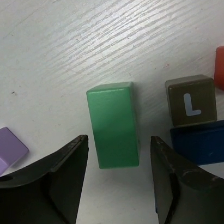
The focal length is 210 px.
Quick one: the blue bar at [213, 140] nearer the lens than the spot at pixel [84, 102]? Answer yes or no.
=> yes
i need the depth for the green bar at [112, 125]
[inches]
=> 5.8 inches
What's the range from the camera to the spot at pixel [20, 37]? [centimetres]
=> 17.4 centimetres
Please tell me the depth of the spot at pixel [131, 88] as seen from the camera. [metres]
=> 0.148 metres
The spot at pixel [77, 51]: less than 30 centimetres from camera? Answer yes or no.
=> yes
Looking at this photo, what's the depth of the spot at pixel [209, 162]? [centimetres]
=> 15.9 centimetres
